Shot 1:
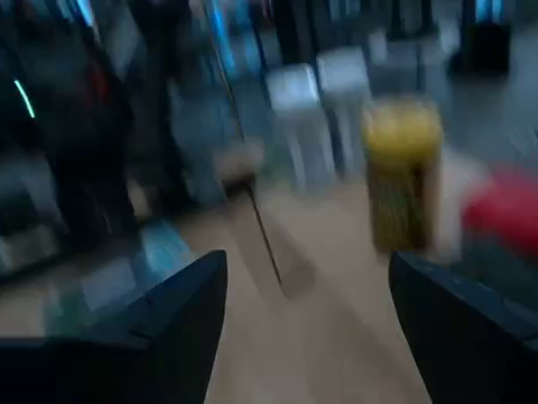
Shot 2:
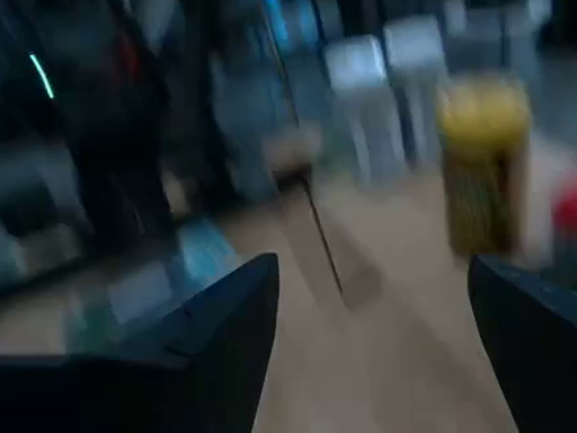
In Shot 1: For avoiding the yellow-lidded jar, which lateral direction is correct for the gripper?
left
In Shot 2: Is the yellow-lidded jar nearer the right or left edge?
right
